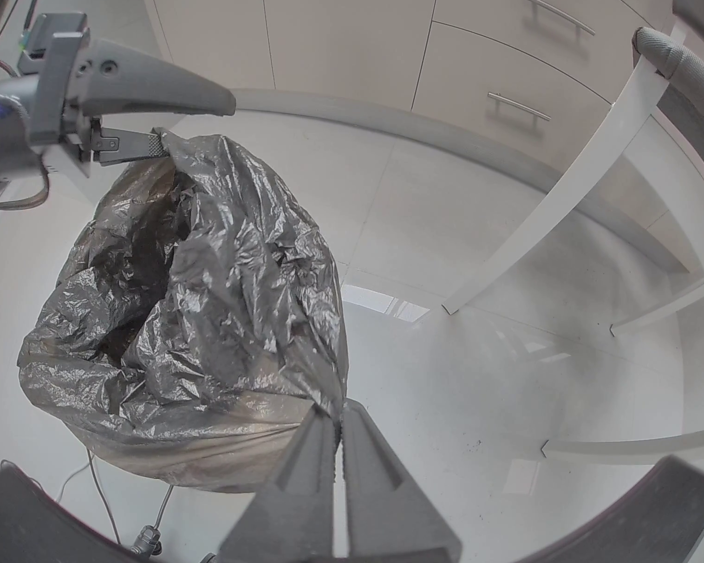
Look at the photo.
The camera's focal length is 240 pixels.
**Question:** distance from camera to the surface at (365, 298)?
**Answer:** approx. 0.419 meters

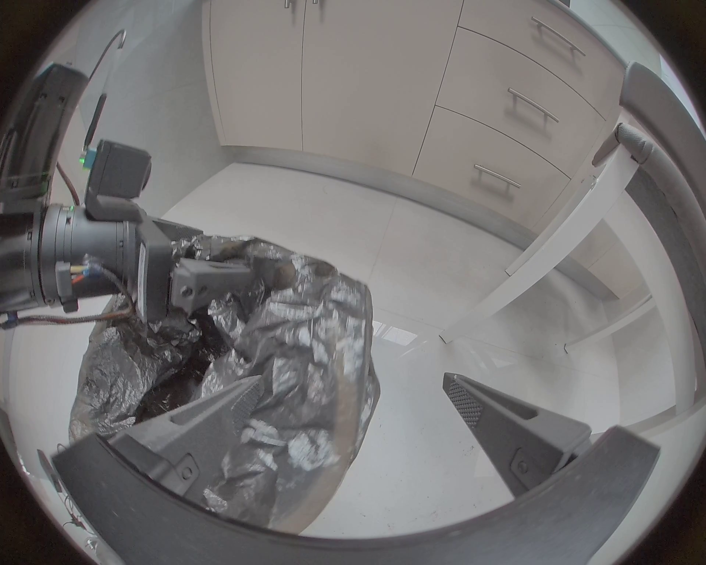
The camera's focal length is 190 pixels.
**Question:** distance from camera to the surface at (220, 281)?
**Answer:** approx. 0.111 meters

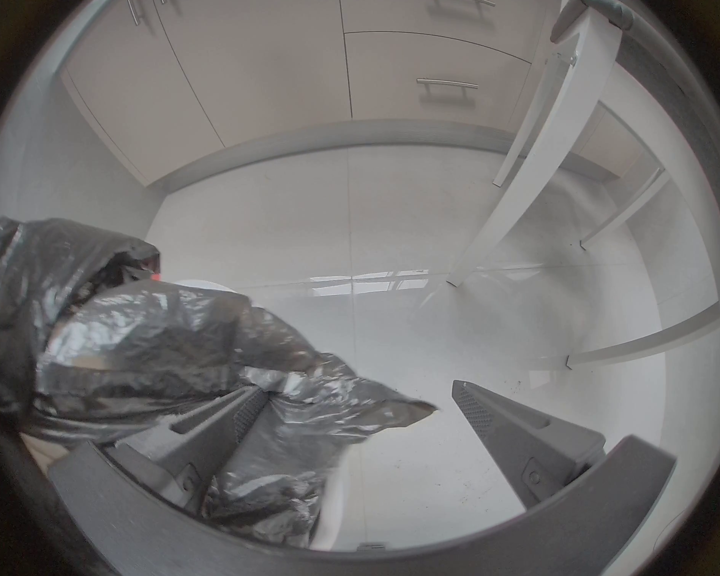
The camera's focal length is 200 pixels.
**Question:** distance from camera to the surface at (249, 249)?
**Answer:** approx. 0.419 meters

